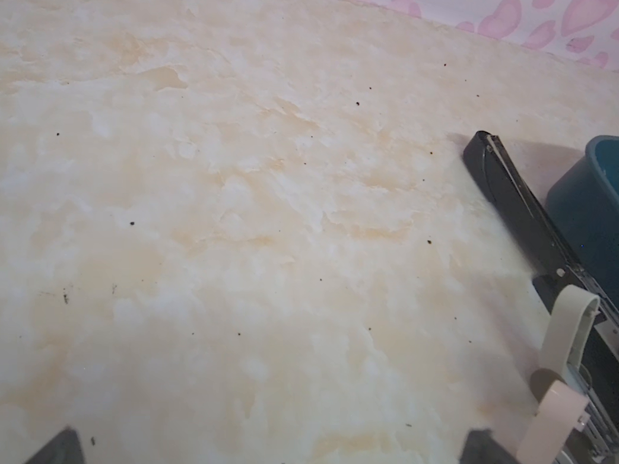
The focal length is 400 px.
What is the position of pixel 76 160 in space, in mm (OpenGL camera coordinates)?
(-166, 48, -266)

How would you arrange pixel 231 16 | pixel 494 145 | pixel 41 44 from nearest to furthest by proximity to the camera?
pixel 41 44
pixel 494 145
pixel 231 16

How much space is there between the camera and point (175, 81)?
1.112 feet

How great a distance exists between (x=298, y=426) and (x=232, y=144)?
0.671 ft

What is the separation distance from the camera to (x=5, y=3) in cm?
31.9

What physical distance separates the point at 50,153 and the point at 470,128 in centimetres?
40.8

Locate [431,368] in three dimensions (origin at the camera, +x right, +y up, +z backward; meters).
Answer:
(0.080, -0.086, -0.281)

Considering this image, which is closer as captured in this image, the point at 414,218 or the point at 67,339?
the point at 67,339

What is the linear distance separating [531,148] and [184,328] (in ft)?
1.39

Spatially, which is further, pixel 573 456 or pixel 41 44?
pixel 41 44

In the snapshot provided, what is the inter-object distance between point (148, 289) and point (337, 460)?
144mm

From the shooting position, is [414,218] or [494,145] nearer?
[414,218]

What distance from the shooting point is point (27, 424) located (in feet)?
0.60

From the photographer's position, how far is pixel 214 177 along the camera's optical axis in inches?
11.83

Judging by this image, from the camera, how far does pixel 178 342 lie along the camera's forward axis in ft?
0.75

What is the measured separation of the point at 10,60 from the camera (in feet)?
0.95

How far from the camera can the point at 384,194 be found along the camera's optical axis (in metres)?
0.35

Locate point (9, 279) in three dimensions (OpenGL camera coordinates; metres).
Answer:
(-0.173, -0.025, -0.212)

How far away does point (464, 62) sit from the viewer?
0.53 m

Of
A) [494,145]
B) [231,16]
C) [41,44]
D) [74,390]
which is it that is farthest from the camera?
[231,16]

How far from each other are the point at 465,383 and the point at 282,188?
0.600 feet

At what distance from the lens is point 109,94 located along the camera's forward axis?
30.6 cm

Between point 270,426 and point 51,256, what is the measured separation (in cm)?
16.0
